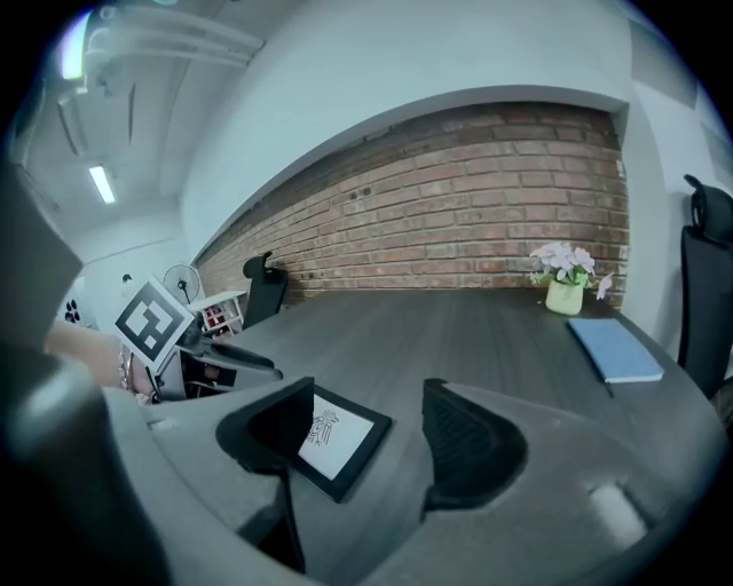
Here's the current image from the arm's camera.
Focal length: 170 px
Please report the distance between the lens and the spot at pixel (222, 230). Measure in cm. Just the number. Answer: 142.4
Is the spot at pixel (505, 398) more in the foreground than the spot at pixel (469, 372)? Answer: yes
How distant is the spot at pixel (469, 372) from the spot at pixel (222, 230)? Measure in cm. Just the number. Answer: 218.1
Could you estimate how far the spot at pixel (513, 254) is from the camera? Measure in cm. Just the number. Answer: 49.4
